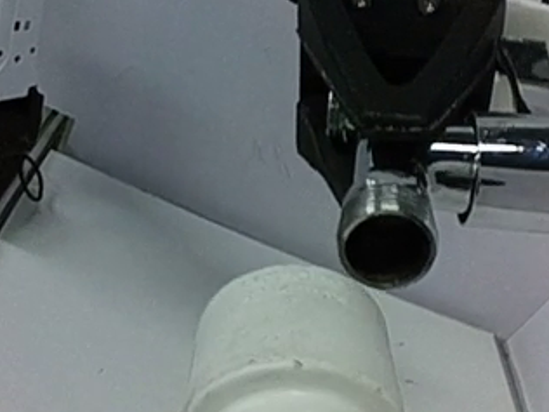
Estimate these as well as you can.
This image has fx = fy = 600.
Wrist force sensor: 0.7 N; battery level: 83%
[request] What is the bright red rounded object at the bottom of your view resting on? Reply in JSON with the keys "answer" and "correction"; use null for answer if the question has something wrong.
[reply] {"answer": null, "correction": "The rounded object at the bottom is white, not bright red."}
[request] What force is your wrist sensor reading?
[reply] 0.7 N
[request] depth of the spot at pixel x=152, y=362
Say it as you would aloud.
[reply] Five hundred fifty-nine millimetres.
[request] Roughly how far is the spot at pixel x=122, y=127 from the faucet located at x=476, y=186 in the actual scene? Say it as you would aloud.
[reply] Six hundred forty-six millimetres.
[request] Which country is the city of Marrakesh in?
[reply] Marrakesh is in Morocco.
[request] Give me the depth of the spot at pixel x=122, y=127. Say it as you would aloud.
[reply] Seven hundred twenty-three millimetres.
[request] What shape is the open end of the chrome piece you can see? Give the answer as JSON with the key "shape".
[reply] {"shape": "round"}
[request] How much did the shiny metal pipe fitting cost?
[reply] I can't tell its price.
[request] What's the depth of the faucet located at x=476, y=186 in this frame? Say it as you would aloud.
[reply] One hundred twenty-eight millimetres.
